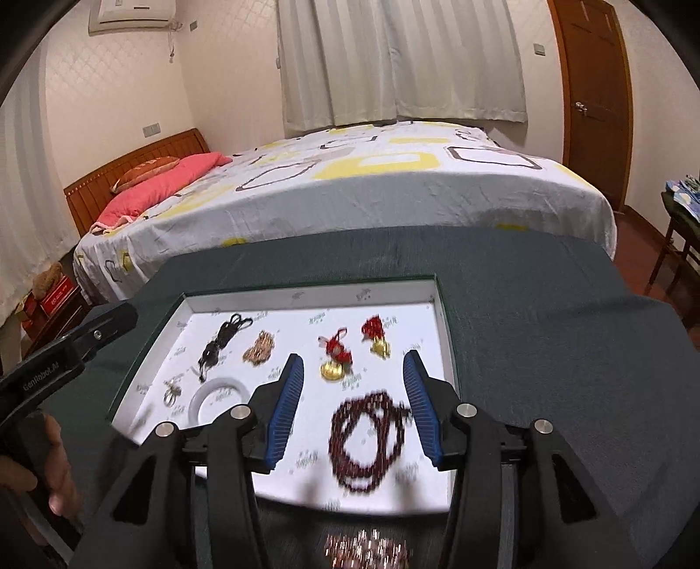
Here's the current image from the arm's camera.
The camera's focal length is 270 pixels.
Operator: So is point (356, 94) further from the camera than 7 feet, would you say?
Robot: nope
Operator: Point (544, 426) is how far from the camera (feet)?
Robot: 0.2 feet
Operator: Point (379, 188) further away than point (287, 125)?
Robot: nope
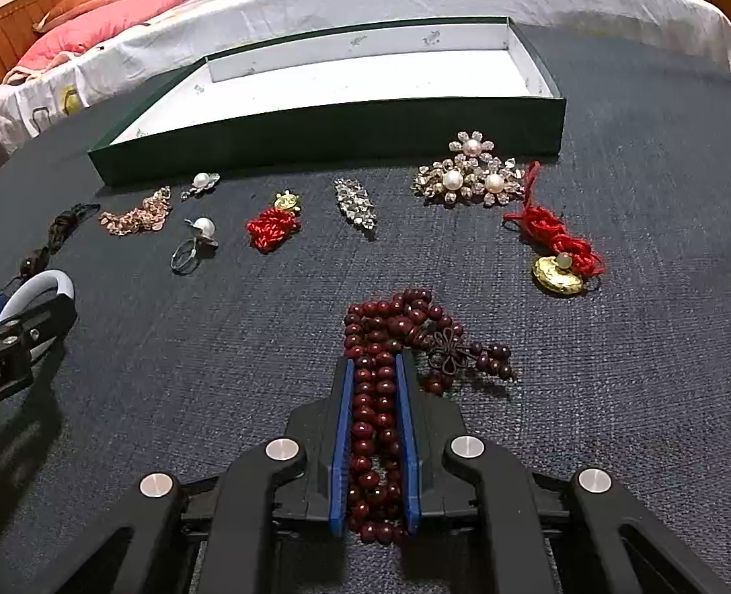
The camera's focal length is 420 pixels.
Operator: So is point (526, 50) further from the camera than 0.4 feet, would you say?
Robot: yep
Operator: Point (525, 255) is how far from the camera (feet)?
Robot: 0.5 feet
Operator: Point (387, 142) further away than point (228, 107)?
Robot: nope
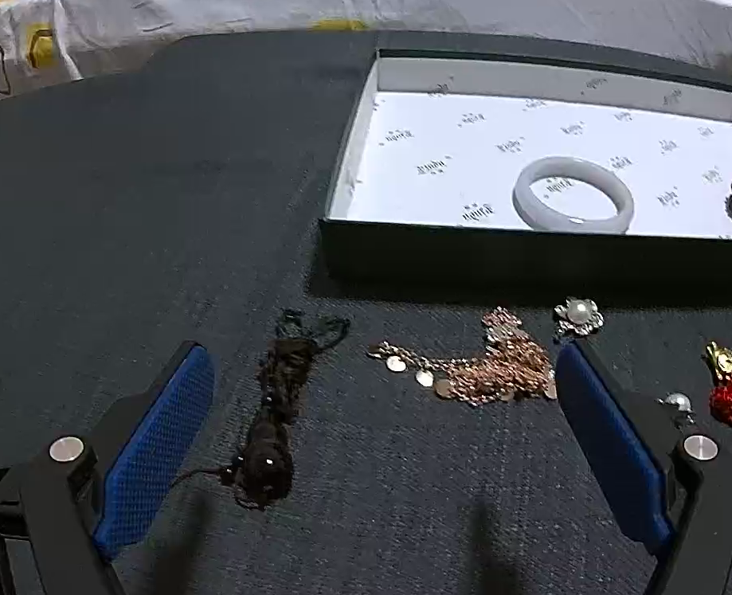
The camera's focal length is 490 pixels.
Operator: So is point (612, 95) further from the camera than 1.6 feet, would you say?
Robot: nope
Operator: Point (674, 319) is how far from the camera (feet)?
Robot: 0.6 feet
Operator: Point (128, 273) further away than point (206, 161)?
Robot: nope
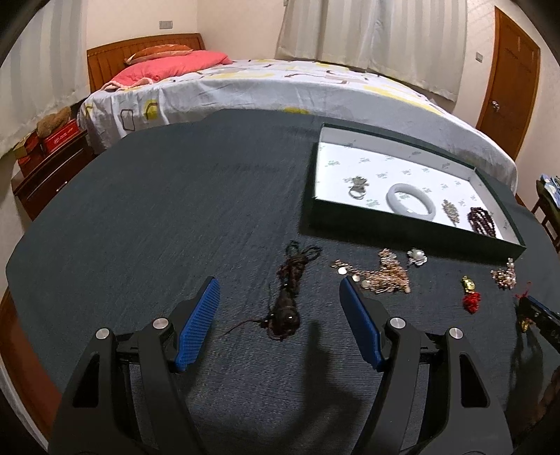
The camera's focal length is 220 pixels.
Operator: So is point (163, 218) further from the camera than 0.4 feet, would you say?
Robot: yep
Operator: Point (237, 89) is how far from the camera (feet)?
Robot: 1.8 feet
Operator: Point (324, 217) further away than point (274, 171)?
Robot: nope
